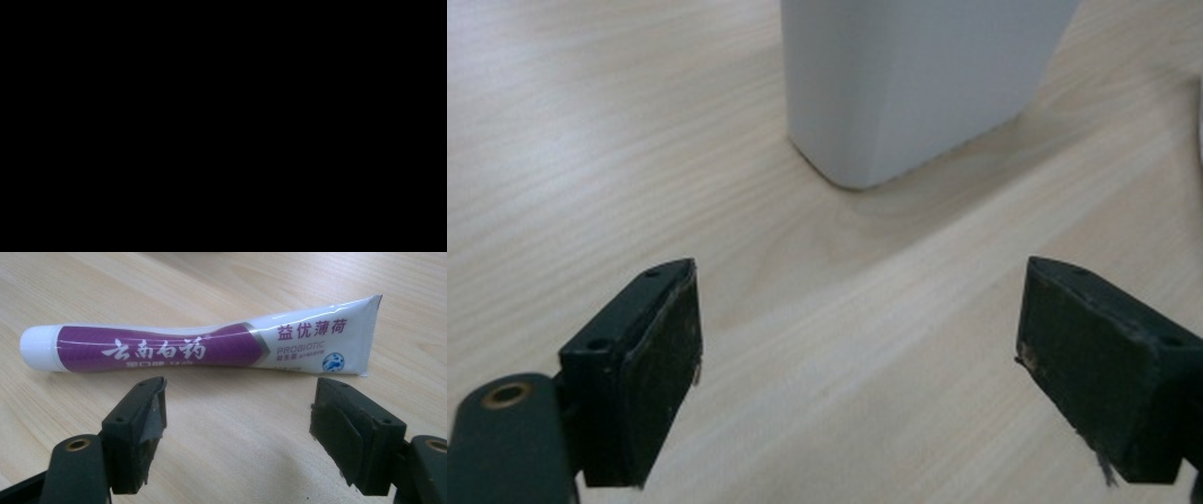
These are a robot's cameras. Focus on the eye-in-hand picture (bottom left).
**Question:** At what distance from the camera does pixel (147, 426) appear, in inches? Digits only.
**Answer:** 3.0

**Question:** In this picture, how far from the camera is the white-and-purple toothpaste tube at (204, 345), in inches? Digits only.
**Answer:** 4.9

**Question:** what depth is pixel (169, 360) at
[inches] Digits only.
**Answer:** 5.1

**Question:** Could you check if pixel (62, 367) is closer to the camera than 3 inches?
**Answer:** no

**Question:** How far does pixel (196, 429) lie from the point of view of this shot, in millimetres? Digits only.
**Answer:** 135

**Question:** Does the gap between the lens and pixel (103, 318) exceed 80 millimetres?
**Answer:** yes

